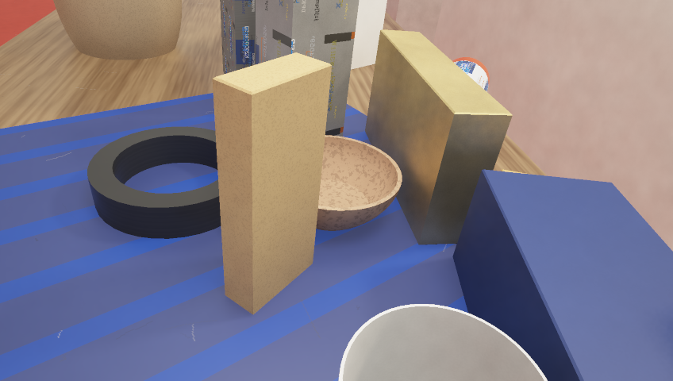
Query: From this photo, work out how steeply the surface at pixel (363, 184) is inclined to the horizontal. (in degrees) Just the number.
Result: 48
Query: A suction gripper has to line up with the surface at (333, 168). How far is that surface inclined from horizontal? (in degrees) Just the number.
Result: 51
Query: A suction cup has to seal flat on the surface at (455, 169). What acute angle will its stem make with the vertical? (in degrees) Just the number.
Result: 90
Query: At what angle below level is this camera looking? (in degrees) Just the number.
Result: 34
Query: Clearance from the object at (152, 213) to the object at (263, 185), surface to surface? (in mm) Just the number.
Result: 45
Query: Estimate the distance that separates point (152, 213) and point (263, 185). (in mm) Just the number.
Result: 105
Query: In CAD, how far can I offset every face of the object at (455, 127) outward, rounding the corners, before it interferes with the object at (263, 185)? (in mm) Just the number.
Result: 73
